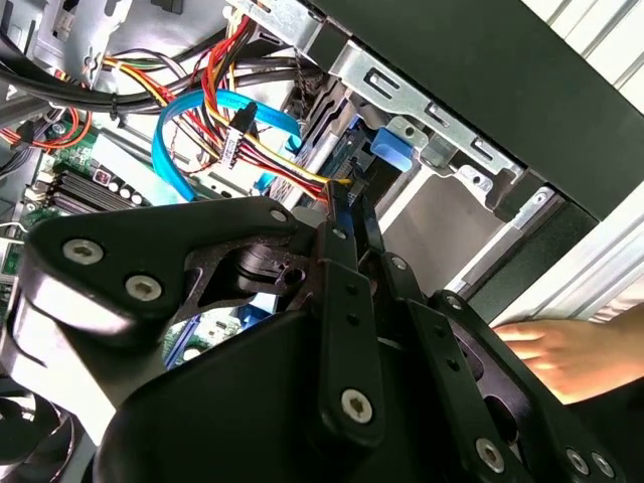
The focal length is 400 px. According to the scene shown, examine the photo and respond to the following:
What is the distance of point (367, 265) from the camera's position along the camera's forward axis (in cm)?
13.2

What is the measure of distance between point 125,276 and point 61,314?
0.038ft

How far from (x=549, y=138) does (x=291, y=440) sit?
0.437 feet

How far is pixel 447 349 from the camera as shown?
89 millimetres

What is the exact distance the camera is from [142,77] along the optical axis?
0.217 metres

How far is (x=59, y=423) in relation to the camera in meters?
0.332

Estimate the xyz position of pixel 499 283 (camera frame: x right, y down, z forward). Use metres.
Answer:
(0.077, 0.019, 0.170)

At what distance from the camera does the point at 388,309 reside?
0.109 metres

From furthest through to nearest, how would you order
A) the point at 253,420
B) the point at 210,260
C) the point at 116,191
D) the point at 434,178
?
the point at 116,191, the point at 434,178, the point at 210,260, the point at 253,420

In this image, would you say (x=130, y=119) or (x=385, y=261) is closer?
(x=385, y=261)

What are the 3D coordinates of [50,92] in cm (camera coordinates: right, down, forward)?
(-14.2, -7.8, 20.7)

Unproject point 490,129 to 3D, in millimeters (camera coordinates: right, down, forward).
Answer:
(59, -38, 137)

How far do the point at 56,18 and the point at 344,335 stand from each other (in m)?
0.241

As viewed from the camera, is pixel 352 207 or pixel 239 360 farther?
pixel 352 207

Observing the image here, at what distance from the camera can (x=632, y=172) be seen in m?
0.146

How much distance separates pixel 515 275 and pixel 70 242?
0.161m

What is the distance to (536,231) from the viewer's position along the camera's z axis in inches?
6.26

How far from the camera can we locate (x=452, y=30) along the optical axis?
12.1 cm

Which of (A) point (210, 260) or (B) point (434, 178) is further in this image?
(B) point (434, 178)

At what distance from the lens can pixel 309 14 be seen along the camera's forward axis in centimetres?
12.1

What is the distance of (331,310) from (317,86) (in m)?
0.207

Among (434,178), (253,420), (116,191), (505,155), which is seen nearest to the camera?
(253,420)

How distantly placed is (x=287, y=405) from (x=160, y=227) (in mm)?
45
